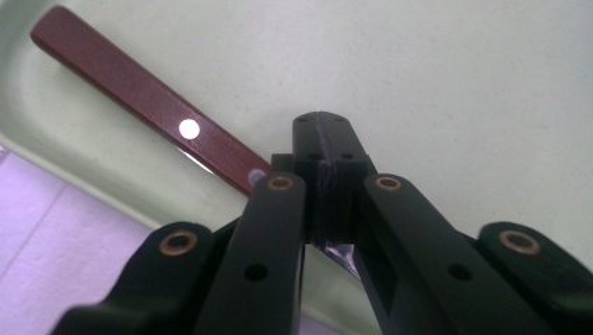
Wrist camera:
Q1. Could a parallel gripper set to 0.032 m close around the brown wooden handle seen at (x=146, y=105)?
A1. Yes.

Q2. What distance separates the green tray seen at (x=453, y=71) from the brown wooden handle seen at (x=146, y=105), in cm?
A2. It's about 11.5 cm.

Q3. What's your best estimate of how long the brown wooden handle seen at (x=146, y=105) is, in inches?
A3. Looks like 3.4 in.

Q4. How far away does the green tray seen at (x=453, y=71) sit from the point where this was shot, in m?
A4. Estimated at 0.117 m.

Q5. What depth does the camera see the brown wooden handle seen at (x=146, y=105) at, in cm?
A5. 10.4 cm from the camera.

